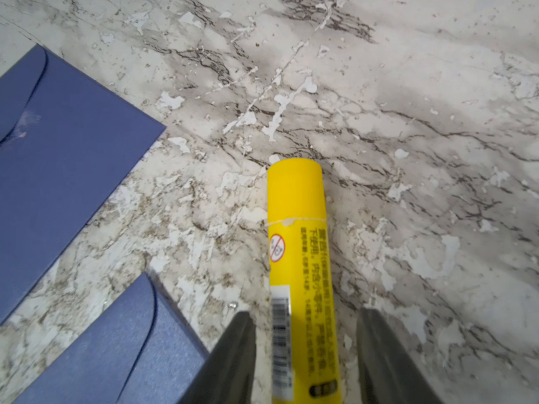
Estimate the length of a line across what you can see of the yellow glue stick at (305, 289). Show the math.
Actual span ≈ 2.2 cm
Edge pixels: (270, 290), (332, 289)
Apparent span = √((332 - 270)² + (290 - 289)²) = 62 px
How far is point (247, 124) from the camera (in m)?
0.156
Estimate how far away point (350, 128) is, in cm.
15.3
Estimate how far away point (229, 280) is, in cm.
12.7
